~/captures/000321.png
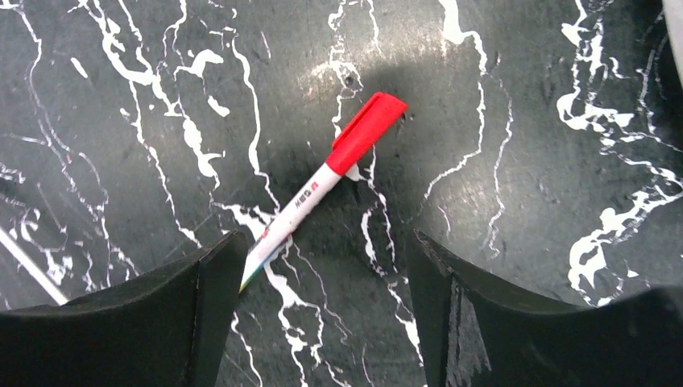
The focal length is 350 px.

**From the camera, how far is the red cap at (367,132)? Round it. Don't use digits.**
fifteen centimetres

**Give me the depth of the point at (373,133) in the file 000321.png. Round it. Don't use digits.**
fifteen centimetres

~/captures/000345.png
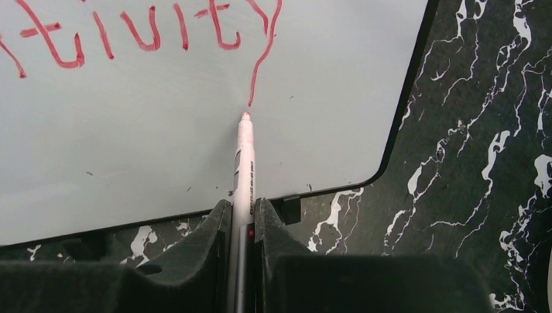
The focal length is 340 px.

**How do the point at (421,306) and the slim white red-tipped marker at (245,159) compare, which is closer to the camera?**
the point at (421,306)

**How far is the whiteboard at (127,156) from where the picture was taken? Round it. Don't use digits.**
nineteen centimetres

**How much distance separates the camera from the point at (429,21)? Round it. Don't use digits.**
seventeen centimetres

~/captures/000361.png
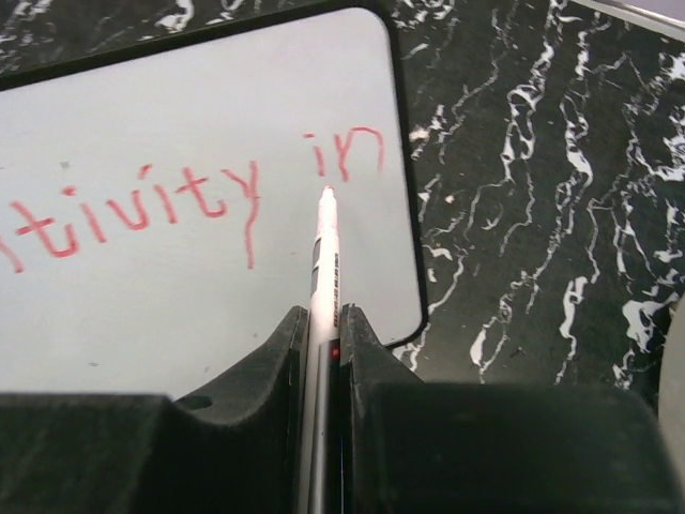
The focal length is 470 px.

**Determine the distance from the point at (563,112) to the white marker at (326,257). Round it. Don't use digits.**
thirty-five centimetres

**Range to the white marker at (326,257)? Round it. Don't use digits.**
sixteen centimetres

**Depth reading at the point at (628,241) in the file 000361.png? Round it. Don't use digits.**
thirty-seven centimetres

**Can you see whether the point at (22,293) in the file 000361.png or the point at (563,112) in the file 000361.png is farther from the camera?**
the point at (563,112) in the file 000361.png

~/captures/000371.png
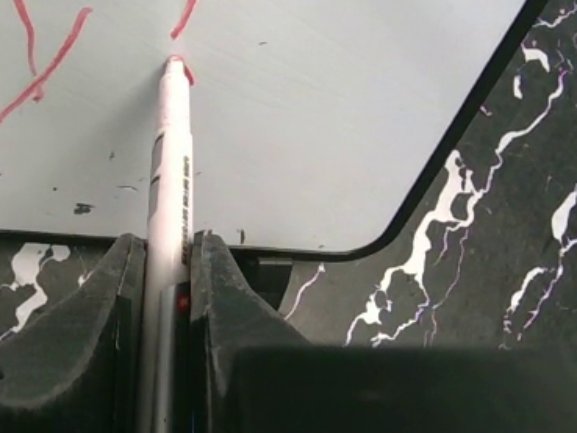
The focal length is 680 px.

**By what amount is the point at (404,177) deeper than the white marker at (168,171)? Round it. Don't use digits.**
eight centimetres

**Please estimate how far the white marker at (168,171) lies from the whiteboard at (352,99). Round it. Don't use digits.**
seven centimetres

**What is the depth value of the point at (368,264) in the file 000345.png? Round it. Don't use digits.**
three centimetres

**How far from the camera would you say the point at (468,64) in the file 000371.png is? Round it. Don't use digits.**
twenty centimetres

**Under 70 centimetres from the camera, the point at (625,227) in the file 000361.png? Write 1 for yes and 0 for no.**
1

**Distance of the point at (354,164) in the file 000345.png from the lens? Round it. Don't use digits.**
twenty-four centimetres

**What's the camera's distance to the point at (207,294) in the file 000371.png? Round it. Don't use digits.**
eleven centimetres

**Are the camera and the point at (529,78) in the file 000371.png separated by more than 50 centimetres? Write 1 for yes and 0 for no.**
0

